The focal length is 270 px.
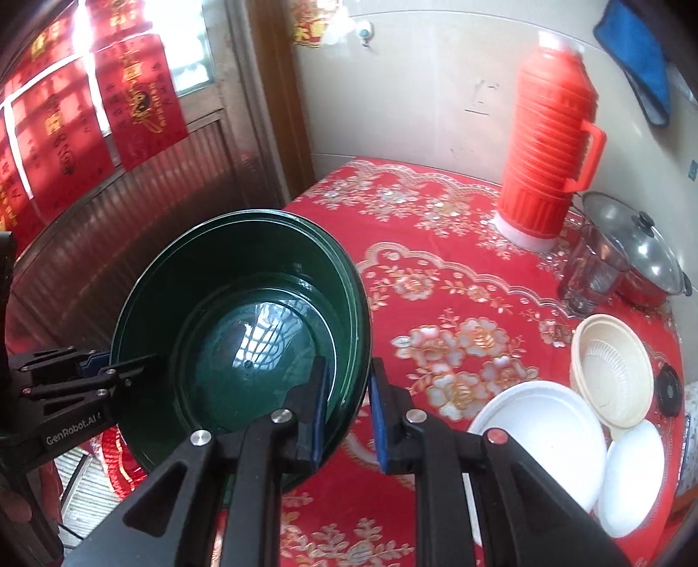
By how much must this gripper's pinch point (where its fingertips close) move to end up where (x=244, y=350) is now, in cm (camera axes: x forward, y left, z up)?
(4.9, 7.3, -0.2)

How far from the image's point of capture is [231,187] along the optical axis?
1.977 feet

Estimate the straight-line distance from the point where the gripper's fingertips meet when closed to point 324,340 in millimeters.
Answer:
41

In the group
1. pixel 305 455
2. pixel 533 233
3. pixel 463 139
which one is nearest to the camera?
pixel 305 455

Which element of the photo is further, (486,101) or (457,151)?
(457,151)

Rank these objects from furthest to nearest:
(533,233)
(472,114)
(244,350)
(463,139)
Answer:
(463,139), (472,114), (533,233), (244,350)

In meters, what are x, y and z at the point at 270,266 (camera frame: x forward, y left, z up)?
(0.186, 0.053, 0.020)

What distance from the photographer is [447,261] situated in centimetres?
35.5

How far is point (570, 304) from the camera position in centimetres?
27.4

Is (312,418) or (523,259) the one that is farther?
(523,259)

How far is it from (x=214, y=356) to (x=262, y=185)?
634 millimetres

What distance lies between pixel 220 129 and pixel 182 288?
1.737 ft

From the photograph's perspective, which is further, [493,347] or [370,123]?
[370,123]

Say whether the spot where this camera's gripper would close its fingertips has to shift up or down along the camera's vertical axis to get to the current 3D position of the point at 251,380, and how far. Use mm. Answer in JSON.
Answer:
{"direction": "down", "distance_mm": 20}

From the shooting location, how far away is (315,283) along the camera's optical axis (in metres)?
0.172

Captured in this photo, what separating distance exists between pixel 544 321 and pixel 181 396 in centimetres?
39.1

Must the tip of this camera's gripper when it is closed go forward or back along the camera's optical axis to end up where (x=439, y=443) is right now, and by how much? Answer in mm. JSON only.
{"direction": "back", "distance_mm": 65}

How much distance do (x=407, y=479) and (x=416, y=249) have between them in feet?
0.978

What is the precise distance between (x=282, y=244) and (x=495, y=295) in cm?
27.5

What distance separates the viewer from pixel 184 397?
162 millimetres

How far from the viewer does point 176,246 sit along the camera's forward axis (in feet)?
0.539

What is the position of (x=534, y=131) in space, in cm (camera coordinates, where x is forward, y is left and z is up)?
(23.7, -24.6, 21.5)

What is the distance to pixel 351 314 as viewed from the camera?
0.119m

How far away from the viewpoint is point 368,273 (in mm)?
359

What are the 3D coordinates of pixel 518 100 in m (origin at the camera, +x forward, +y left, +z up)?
(0.239, -0.239, 0.270)

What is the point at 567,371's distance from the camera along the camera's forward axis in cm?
22.5
